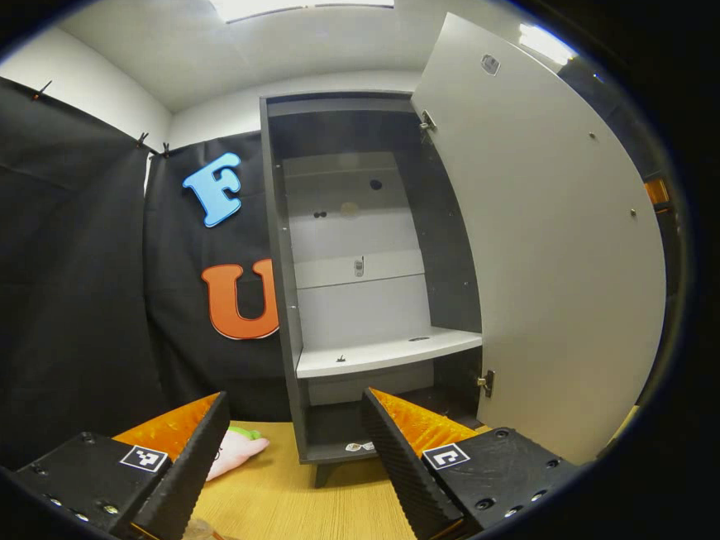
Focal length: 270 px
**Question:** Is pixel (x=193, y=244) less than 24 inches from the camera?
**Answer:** no

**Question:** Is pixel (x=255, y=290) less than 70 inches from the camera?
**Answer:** yes

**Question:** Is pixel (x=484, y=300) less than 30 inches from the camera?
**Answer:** yes

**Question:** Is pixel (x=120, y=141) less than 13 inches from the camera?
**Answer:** no

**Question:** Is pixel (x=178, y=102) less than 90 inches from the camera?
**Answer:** yes

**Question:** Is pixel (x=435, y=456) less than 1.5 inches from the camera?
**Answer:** no

